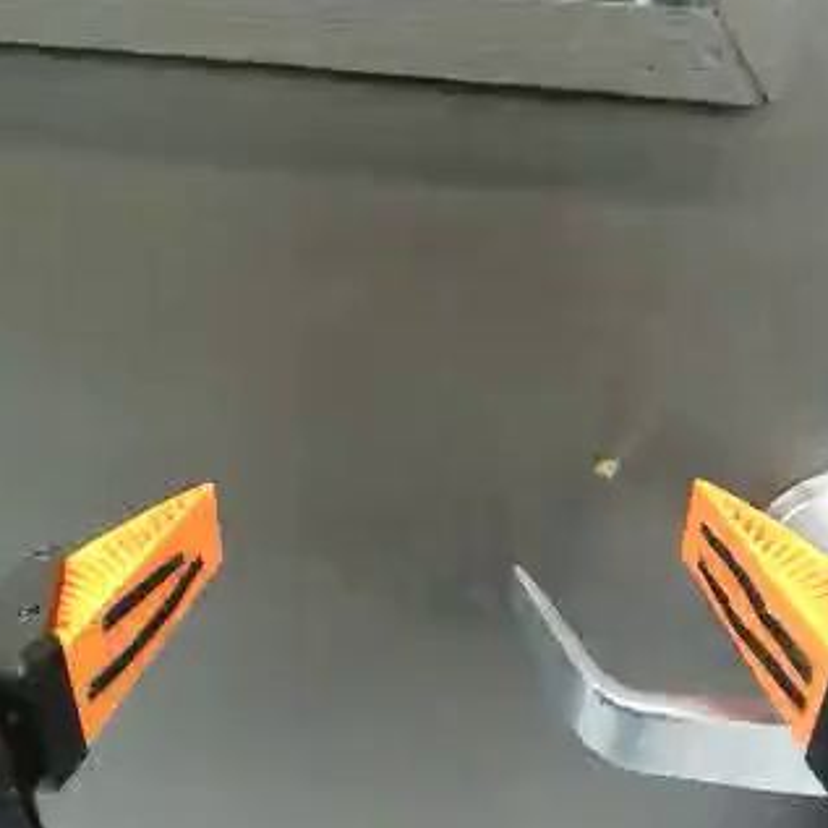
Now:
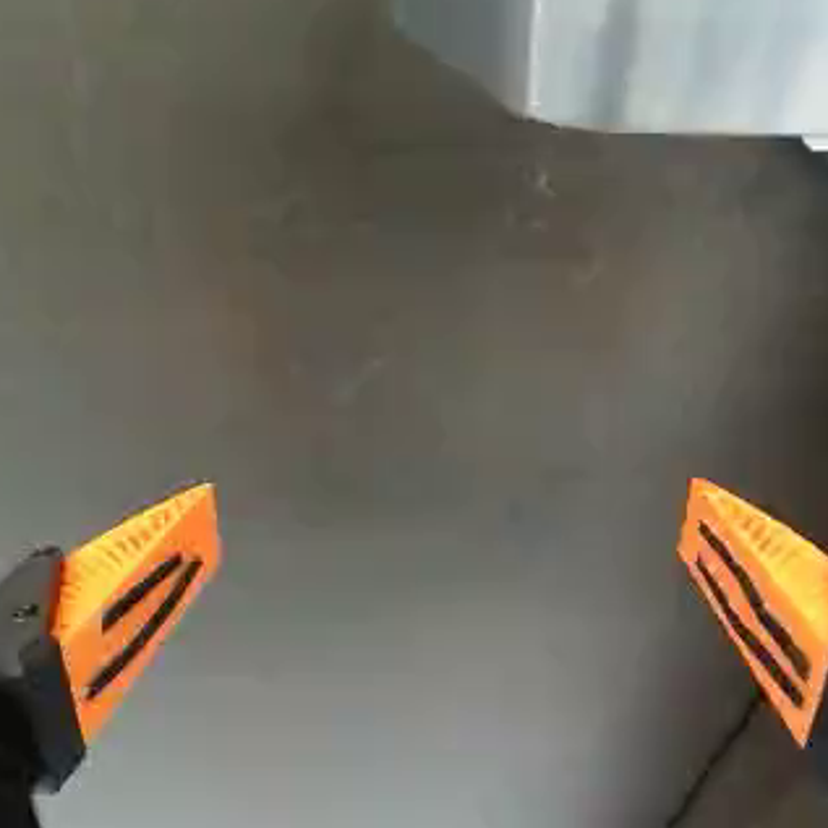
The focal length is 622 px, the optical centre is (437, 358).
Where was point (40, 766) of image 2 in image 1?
on the gripper
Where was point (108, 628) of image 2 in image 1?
on the gripper
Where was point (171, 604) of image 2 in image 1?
on the gripper
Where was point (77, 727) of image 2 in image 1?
on the gripper
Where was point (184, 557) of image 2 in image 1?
on the gripper
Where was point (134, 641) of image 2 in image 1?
on the gripper
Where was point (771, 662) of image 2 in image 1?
on the gripper
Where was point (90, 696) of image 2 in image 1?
on the gripper
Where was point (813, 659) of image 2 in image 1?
on the gripper
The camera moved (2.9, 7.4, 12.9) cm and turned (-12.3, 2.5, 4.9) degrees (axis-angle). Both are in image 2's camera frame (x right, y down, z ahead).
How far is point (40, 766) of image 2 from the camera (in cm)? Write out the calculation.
In image 1: it moves with the camera, so can't triangulate
Estimated depth ≈ 11.2 cm
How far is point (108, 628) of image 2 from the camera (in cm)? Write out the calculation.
In image 1: it moves with the camera, so can't triangulate
Estimated depth ≈ 13.2 cm
